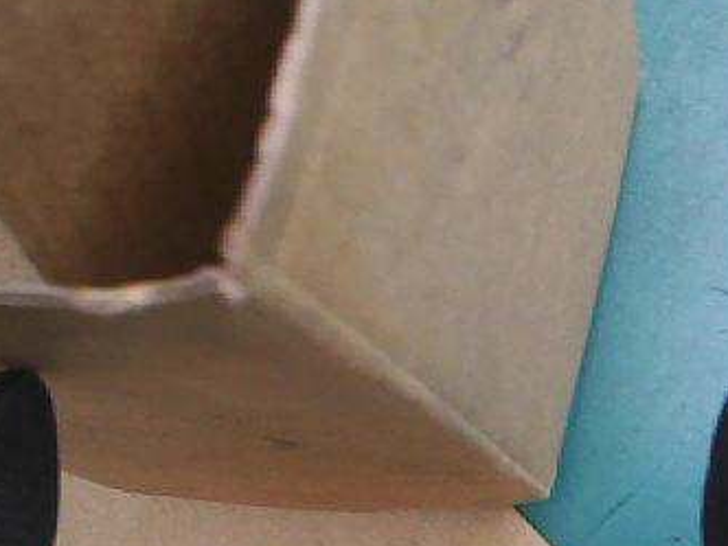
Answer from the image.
the point at (560,452) to the point at (158,529) straight line (millimetres) ... 100
measured depth of the point at (560,452) (millimetres) ... 256
camera range to the point at (27,476) (millimetres) ... 114
the point at (582,349) camera distance (millimetres) ... 238
less depth (the point at (413,525) vs the point at (220,481)) ... point at (220,481)
the point at (123,509) depth (millimetres) ... 279
the point at (158,529) camera depth (millimetres) ... 276
